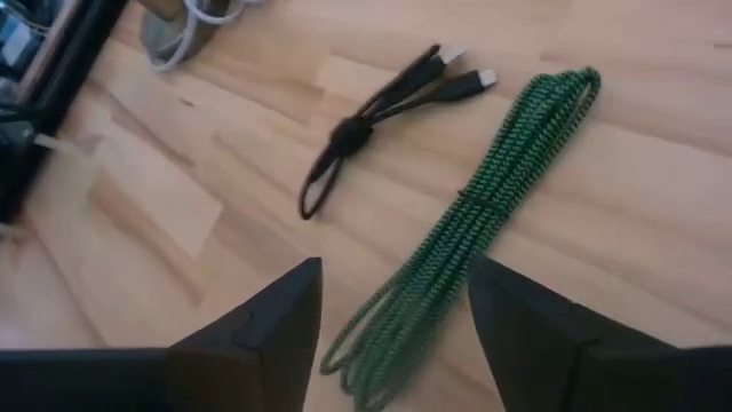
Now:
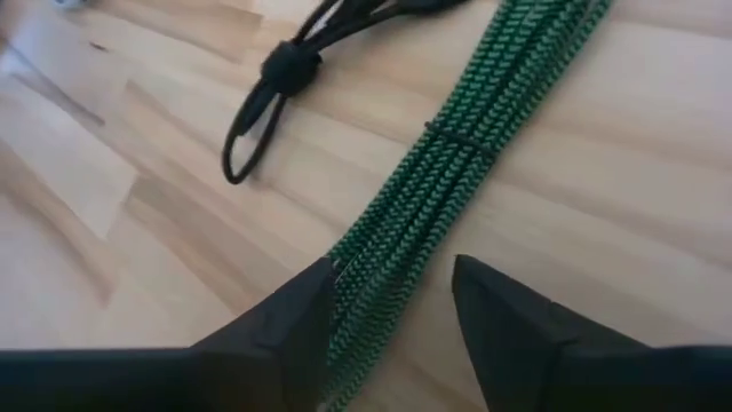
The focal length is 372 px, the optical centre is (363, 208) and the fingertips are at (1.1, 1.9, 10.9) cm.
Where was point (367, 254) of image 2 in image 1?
[416, 282]
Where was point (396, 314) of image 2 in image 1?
[435, 324]
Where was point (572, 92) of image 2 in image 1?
[563, 169]
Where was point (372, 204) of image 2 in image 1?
[420, 247]
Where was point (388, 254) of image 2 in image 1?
[432, 283]
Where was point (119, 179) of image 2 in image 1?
[208, 209]
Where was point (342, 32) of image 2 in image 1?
[389, 113]
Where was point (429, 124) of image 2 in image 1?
[460, 191]
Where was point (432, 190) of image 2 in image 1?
[463, 238]
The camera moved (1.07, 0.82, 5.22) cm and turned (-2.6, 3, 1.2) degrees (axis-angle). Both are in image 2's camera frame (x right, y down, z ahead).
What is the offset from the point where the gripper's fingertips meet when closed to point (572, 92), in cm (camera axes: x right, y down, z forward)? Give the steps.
Match in image 1: (563, 169)
Lens distortion: small
With the camera's turn undone = (563, 169) rotated by (2.6, -3, -1.2) degrees = (539, 149)
Shift in y = 149 − 92 = 57 px
Pixels from centre = 149 − 208 = -59 px
Depth = (focal length × move down − pixels from centre × move ahead) / shift = (372 × 0.82 − (-59) × 5.22) / 57 = (305.04 − (-307.98)) / 57 = 613.02 / 57 = 10.8 cm
Right of the camera = (x − centre x) × depth / focal length = (572 − 363) × 10.8 / 372 = 6.1 cm
Down from the camera = (y − centre y) × depth / focal length = (92 − 208) × 10.8 / 372 = -3.4 cm
From the fingertips = (right, down, depth) − fingertips = (6.1, -3.4, 10.8) − (1.1, 1.9, 10.9) = (5.0, -5.3, -0.1) cm
Between the fingers? no
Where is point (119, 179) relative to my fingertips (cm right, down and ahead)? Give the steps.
Match in image 1: (208, 209)
Lens distortion: small
With the camera's turn undone = (208, 209) rotated by (2.6, -3, -1.2) degrees = (184, 195)
Shift in x = 184 − 119 = 65 px
Pixels from centre = 184 − 363 = -179 px
Depth = (focal length × move right − pixels from centre × move ahead) / shift = (372 × 1.07 − (-179) × 5.22) / 65 = (398.04 − (-934.38)) / 65 = 1332.42 / 65 = 20.5 cm
Right of the camera ≈ -13.6 cm
Down from the camera ≈ -1.6 cm
From the fingertips = (right, down, depth) − fingertips = (-13.6, -1.6, 20.5) − (1.1, 1.9, 10.9) = (-14.7, -3.5, 9.6) cm
Between the fingers? no
